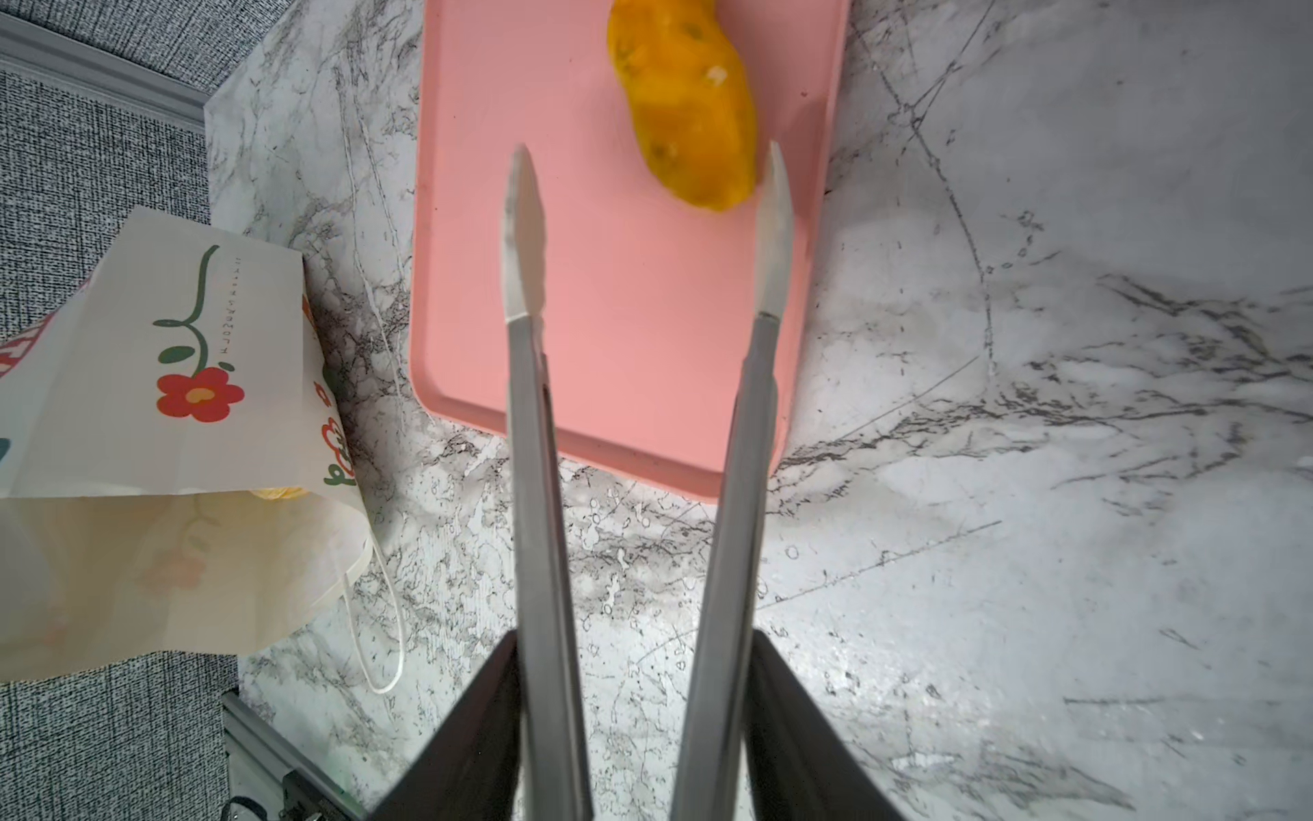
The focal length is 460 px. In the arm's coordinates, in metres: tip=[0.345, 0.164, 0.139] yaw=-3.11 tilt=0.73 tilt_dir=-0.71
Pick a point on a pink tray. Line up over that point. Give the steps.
Pink tray: at (650, 263)
Going straight down, the gripper lands at: (632, 657)
Error right in the image ≈ -0.067 m (measured parallel to the ground, though from here the point appears right of the landing spot)
Error up in the image ≈ 0.112 m
Image right, in the arm's axes = (cos(yaw), sin(yaw)) = (cos(-3.11), sin(-3.11)) = (-1.000, -0.032)
Image up, in the arm's axes = (-sin(yaw), cos(yaw)) = (0.032, -1.000)
Move = error right × image right + error up × image up = -0.067 × (-1.000, -0.032) + 0.112 × (0.032, -1.000) = (0.071, -0.110) m
New position = tip + move = (0.345, 0.164) + (0.071, -0.110) = (0.416, 0.054) m
Distance to move = √(0.071² + (-0.110)²) = 0.131 m
Already lined up (within 0.02 m)? 0.131 ≥ 0.02, so no
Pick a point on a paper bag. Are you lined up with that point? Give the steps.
Paper bag: at (166, 397)
Going straight down, the gripper lands at: (632, 657)
Error right in the image ≈ -0.340 m
Error up in the image ≈ 0.049 m
Image right, in the arm's axes = (cos(yaw), sin(yaw)) = (cos(-3.11), sin(-3.11)) = (-1.000, -0.032)
Image up, in the arm's axes = (-sin(yaw), cos(yaw)) = (0.032, -1.000)
Move = error right × image right + error up × image up = -0.340 × (-1.000, -0.032) + 0.049 × (0.032, -1.000) = (0.342, -0.038) m
New position = tip + move = (0.345, 0.164) + (0.342, -0.038) = (0.687, 0.126) m
Distance to move = √(0.342² + (-0.038)²) = 0.344 m
Lined up (within 0.02 m)? 0.344 ≥ 0.02, so no
